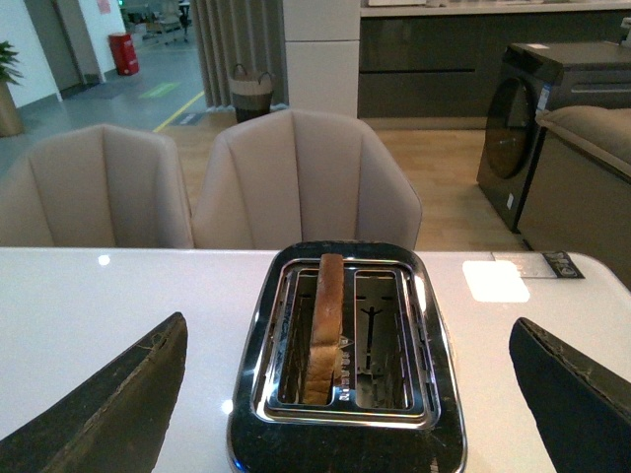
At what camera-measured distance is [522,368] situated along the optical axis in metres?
0.095

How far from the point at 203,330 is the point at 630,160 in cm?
147.7

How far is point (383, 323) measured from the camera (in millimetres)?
394

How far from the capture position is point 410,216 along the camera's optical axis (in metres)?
0.841

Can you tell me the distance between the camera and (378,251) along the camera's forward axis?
382 millimetres

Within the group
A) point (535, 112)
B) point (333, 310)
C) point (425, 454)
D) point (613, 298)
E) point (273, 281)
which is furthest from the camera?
point (535, 112)

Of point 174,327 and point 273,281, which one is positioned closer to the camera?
point 174,327

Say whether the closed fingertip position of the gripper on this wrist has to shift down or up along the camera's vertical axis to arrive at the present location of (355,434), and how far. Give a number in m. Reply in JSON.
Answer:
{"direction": "down", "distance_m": 0.091}

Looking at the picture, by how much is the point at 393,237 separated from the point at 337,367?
623mm

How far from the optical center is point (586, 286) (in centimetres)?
63.3

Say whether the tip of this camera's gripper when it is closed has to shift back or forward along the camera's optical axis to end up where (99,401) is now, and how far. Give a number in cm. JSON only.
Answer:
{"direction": "back", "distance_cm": 3.2}

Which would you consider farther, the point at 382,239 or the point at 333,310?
the point at 382,239

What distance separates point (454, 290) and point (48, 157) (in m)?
0.855

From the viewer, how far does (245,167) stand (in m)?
0.842

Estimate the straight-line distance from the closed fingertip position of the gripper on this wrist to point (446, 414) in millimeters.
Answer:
177

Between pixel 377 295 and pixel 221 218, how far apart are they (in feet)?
1.652

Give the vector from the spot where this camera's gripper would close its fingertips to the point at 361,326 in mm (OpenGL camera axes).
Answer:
(39, -65, -302)

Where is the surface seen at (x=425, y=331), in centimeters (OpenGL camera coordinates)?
(8.4, -6.9, -29.9)

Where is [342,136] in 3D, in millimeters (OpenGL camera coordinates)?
(60, 230, -866)

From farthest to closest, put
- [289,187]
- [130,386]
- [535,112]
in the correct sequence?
[535,112], [289,187], [130,386]

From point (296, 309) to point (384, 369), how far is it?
155 millimetres

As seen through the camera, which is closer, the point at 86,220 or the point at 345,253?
the point at 345,253

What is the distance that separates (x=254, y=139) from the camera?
0.842 m

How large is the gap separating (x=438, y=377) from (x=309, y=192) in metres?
0.672

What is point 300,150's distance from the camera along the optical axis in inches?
34.61

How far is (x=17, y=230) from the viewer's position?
81.4 centimetres

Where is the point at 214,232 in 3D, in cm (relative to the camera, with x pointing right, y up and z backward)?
(-20.2, 1.8, -78.6)
